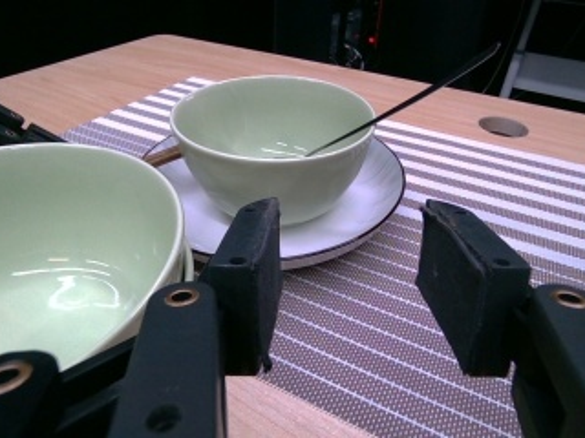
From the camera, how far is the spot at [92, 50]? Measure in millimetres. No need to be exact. 1188
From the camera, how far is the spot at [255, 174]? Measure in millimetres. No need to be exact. 199
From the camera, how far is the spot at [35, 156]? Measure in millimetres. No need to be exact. 172
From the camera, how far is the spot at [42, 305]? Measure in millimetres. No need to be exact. 176
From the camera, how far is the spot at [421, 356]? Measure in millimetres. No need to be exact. 190
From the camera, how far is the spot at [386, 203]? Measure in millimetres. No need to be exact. 250
